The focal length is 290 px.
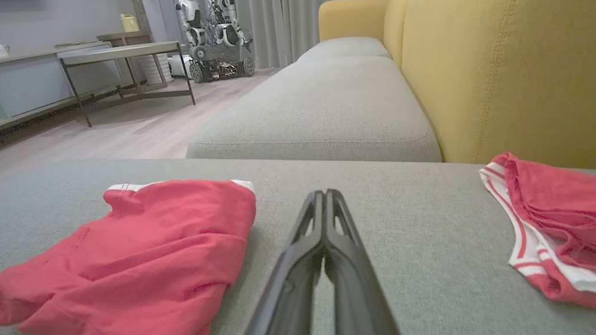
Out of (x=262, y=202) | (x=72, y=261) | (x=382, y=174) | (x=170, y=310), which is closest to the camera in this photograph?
(x=170, y=310)

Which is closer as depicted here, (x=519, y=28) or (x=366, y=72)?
(x=519, y=28)

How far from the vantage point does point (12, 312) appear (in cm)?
18.0

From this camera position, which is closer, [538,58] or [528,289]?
[528,289]

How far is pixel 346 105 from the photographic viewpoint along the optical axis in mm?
670

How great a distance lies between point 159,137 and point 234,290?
5.520 ft

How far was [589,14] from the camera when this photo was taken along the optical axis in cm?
34.1

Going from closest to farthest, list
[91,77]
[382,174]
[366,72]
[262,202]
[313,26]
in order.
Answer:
1. [262,202]
2. [382,174]
3. [366,72]
4. [91,77]
5. [313,26]

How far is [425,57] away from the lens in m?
0.809

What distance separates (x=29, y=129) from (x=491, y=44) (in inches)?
111.09

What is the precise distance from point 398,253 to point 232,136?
48.3cm

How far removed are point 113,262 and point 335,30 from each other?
9.226ft

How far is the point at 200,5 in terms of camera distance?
3.512 m

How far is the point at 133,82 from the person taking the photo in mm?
2722

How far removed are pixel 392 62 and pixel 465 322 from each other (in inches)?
51.35

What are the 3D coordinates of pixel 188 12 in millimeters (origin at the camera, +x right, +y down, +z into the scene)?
(-1214, -1732, 3338)

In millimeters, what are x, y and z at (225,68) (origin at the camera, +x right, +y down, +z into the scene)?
(-779, -1067, 3225)

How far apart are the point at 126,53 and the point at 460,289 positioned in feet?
7.551

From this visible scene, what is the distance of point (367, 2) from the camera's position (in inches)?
97.30

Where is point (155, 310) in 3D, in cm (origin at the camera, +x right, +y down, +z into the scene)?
(-8.3, 8.3, 17.1)

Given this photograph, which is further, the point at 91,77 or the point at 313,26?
the point at 313,26

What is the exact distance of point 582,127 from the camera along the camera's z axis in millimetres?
402

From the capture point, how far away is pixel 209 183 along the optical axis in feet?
0.779
